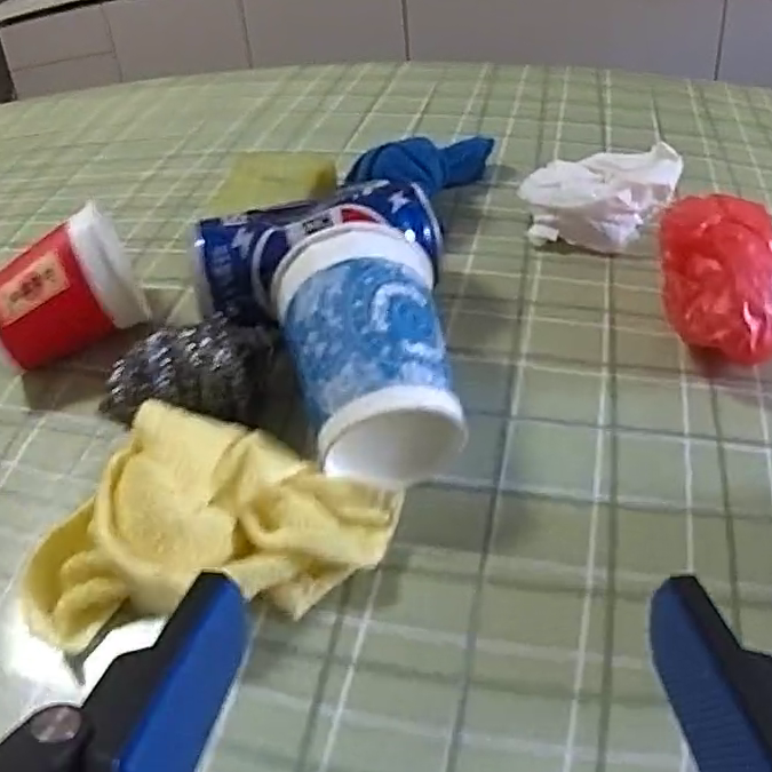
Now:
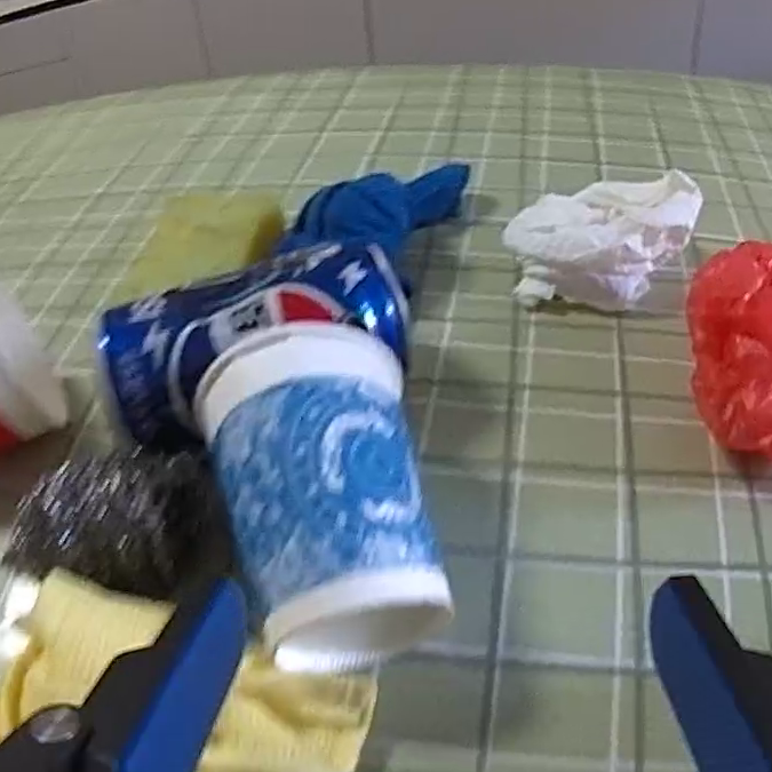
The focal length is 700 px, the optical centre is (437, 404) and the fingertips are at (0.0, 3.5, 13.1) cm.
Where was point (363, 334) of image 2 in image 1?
[405, 239]
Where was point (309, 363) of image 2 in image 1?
[365, 249]
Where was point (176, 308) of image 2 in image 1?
[257, 220]
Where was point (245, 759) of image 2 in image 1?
[297, 537]
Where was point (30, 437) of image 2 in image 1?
[123, 326]
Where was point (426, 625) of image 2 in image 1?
[443, 448]
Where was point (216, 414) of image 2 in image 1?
[291, 286]
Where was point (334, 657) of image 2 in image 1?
[370, 472]
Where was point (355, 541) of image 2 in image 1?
[395, 365]
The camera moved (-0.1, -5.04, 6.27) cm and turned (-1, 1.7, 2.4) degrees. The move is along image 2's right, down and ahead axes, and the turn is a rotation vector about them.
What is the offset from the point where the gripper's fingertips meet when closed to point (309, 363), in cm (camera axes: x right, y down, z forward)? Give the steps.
Match in image 1: (365, 249)
Lens distortion: small
Without the rotation = (365, 249) rotated by (1, -1.7, -2.4) degrees = (337, 239)
Shift in y = 239 - 363 = -124 px
Pixels from centre = 239 - 404 = -165 px
Depth = (focal length × move down - pixels from centre × move ahead) / shift = (700 × (-5.04) - (-165) × 6.27) / (-124) = (-3528 - (-1034.55)) / (-124) = -2493.45 / (-124) = 20.1 cm
Right of the camera = (x - centre x) × depth / focal length = (309 - 437) × 20.1 / 700 = -3.7 cm
Down from the camera = (y - centre y) × depth / focal length = (363 - 404) × 20.1 / 700 = -1.2 cm
From the fingertips = (right, down, depth) - fingertips = (-3.7, -1.2, 20.1) - (0.0, 3.5, 13.1) = (-3.7, -4.7, 7.0) cm
Between the fingers? no
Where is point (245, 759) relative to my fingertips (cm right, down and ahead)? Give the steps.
Match in image 1: (297, 537)
Lens distortion: too large to triangulate
Depth by eye ≈ 16.2 cm
Right of the camera ≈ -5.1 cm
Down from the camera ≈ 9.3 cm
From the fingertips = (right, down, depth) - fingertips = (-5.1, 9.3, 16.2) - (0.0, 3.5, 13.1) = (-5.1, 5.8, 3.1) cm
Between the fingers? no
